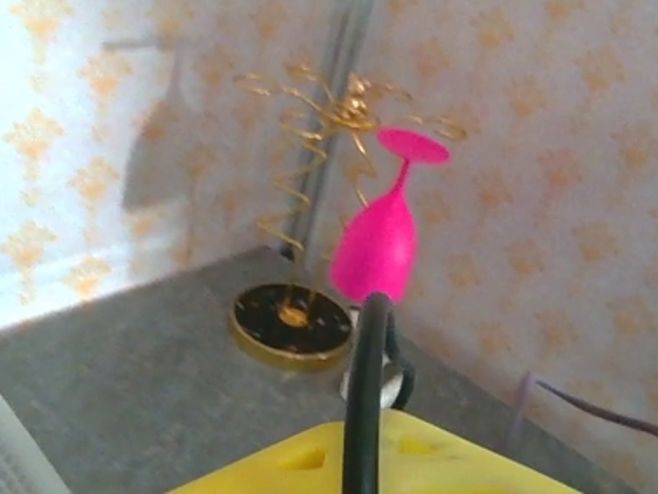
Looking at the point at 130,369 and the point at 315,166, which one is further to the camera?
the point at 315,166

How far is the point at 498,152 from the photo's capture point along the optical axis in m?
0.837

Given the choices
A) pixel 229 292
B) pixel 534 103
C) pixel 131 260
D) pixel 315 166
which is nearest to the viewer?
pixel 534 103

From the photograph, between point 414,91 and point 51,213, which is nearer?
point 51,213

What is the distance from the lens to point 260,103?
0.894 meters

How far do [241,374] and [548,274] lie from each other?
0.385 m

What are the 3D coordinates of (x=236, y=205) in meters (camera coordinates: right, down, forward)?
(-0.127, -0.059, 0.958)

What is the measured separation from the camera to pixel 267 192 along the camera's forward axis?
0.998 metres

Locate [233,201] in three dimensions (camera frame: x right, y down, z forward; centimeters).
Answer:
(-13.1, -6.3, 95.2)

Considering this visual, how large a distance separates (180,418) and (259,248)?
366mm

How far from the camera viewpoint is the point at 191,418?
2.341ft

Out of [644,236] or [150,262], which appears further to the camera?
[150,262]

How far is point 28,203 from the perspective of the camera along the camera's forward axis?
71.5 centimetres

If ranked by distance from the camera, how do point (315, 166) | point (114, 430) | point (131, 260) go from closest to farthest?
point (114, 430)
point (131, 260)
point (315, 166)

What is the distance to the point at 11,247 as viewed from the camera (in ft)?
2.382

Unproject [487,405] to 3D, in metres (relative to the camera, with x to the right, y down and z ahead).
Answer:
(0.193, 0.191, 0.838)

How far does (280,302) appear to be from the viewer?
888mm

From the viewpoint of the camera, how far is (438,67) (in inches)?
33.91

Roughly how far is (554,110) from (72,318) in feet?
1.980

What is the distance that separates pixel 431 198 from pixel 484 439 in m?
0.314

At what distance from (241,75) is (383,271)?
0.325 meters

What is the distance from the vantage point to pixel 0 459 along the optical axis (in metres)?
0.522

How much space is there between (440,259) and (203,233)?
323mm
